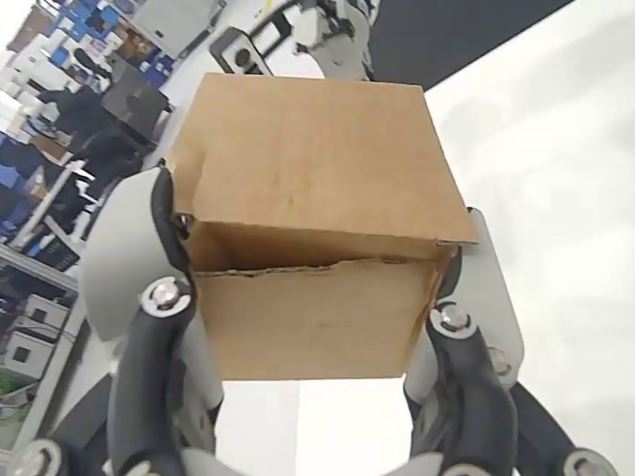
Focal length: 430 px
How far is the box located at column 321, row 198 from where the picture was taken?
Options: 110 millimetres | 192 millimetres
110 millimetres
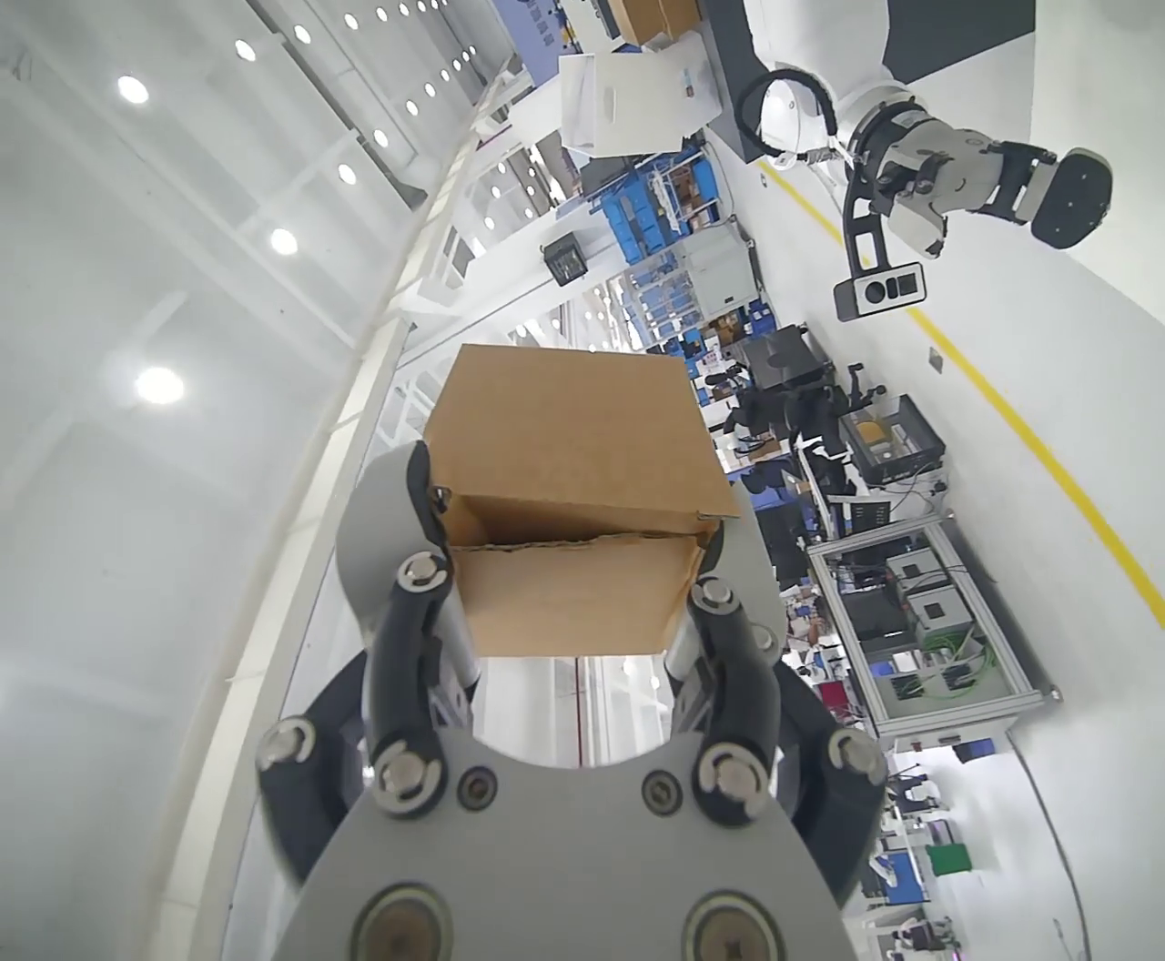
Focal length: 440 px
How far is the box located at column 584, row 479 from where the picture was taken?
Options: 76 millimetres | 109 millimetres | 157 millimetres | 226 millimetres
109 millimetres
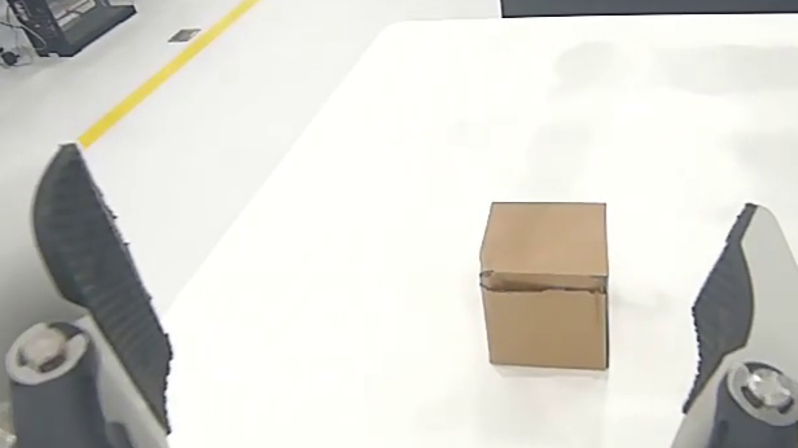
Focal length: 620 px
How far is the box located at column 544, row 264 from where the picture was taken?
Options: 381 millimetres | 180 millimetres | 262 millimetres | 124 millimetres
381 millimetres
